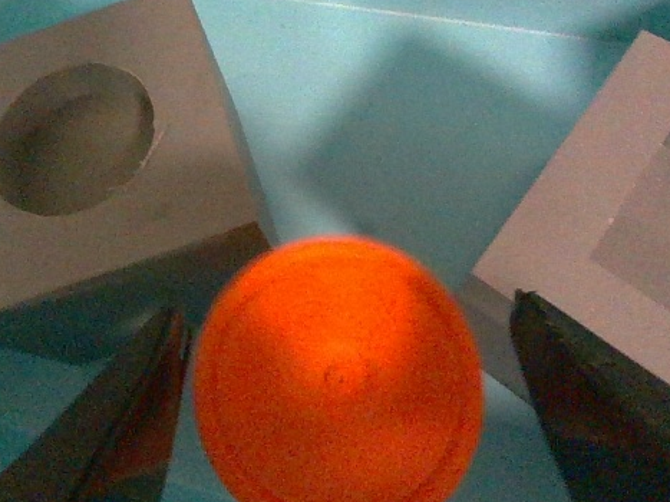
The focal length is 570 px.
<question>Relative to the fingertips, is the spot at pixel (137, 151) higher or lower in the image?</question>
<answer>higher</answer>
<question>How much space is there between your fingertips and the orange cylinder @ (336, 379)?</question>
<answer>12 millimeters</answer>
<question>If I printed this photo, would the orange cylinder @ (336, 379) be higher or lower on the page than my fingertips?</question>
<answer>lower</answer>
